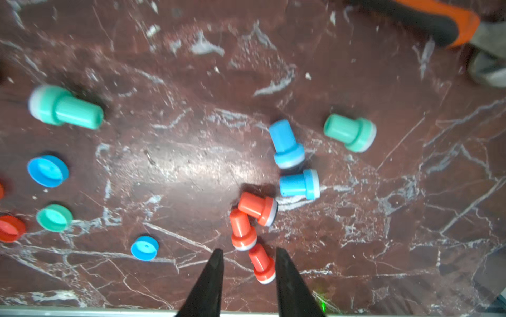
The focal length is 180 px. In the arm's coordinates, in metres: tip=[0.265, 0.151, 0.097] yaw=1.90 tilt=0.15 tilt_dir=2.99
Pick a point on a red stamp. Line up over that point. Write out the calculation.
Red stamp: pixel (262, 267)
Where the gripper would land: (243, 179)
Error right in the picture ≈ 0.020 m
Error up in the picture ≈ -0.095 m
Picture right, in the arm's axes = (cos(yaw), sin(yaw)) = (cos(1.90), sin(1.90)) = (-0.323, 0.946)
Picture up, in the arm's axes = (-sin(yaw), cos(yaw)) = (-0.946, -0.323)
Move = error right * picture right + error up * picture up = 0.020 * (-0.323, 0.946) + (-0.095) * (-0.946, -0.323) = (0.083, 0.050) m
Goal = tip + move = (0.265, 0.151) + (0.083, 0.050) = (0.348, 0.201) m
Distance to move = sqrt(0.083^2 + 0.050^2) = 0.097 m
Lined up to begin with (within 0.02 m)? 0.097 >= 0.02, so no
